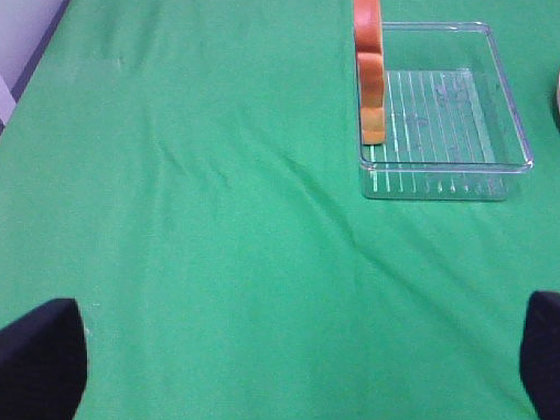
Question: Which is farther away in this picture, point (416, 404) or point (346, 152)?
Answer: Point (346, 152), it's more distant.

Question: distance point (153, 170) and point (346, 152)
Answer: Approximately 171 millimeters.

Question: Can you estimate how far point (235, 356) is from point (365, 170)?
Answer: Somewhere around 183 millimeters.

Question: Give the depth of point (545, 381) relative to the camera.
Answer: Estimated at 111 millimeters.

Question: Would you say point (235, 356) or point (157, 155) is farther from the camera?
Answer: Point (157, 155) is further.

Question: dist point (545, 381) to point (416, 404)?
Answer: 258 millimeters or so.

